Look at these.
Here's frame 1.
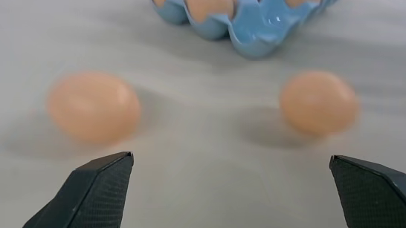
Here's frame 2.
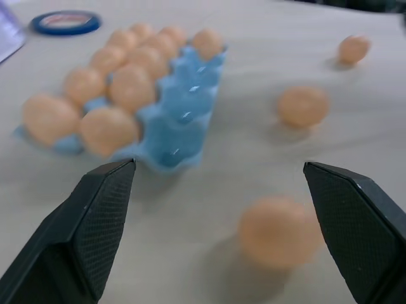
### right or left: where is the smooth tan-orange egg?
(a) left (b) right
b

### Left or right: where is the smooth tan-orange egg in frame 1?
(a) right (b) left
b

